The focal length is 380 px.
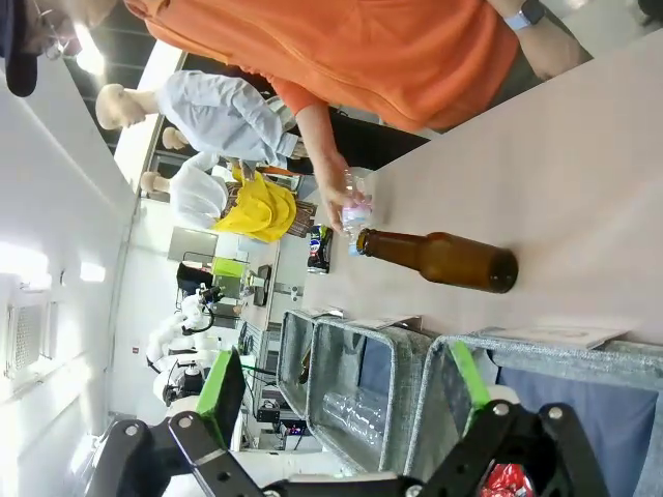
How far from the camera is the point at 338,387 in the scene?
2.345ft

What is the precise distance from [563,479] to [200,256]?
557.5 centimetres

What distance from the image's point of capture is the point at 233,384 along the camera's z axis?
12.5 cm

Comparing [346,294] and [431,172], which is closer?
[431,172]

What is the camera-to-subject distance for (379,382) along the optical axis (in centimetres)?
63.1

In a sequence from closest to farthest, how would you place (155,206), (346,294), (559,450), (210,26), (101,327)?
(559,450)
(210,26)
(346,294)
(101,327)
(155,206)

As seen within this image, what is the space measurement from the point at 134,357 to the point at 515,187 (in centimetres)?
532.5

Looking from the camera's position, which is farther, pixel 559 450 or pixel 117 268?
pixel 117 268

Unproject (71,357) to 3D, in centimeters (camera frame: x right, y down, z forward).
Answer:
(-265.0, 104.3, 309.2)

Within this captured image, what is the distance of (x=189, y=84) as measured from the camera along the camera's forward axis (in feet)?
3.400

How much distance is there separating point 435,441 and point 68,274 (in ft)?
11.822

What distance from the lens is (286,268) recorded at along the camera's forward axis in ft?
7.730

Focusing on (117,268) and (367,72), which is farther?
(117,268)

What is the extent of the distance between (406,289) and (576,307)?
0.331 m

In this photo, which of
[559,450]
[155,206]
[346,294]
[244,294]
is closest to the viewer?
[559,450]

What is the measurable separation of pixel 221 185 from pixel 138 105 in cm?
128.3

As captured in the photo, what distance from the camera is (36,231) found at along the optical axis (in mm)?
2182

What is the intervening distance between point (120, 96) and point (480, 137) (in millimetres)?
1172

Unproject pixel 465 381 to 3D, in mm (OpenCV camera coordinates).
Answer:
(42, 40, 109)

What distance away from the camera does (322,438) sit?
24.37 inches

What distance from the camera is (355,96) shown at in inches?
22.26

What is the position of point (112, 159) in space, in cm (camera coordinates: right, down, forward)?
(-246.4, -106.9, 363.3)

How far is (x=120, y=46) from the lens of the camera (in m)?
3.840
